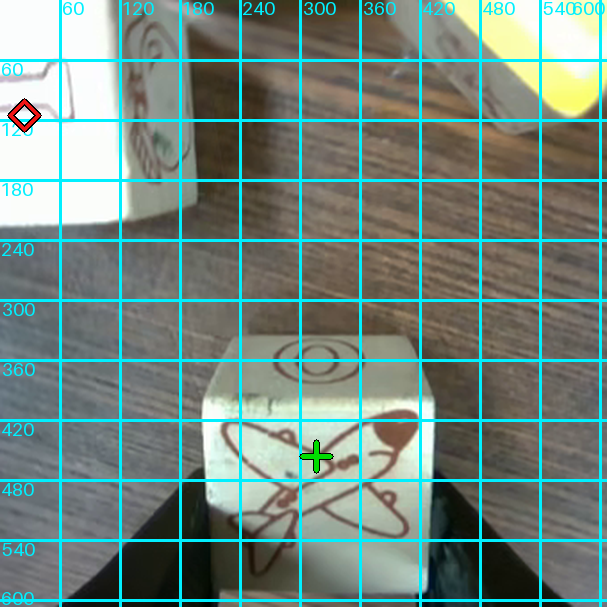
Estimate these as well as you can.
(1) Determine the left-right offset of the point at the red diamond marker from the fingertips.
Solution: 3.6 centimetres to the left.
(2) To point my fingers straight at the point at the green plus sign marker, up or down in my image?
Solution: Up.
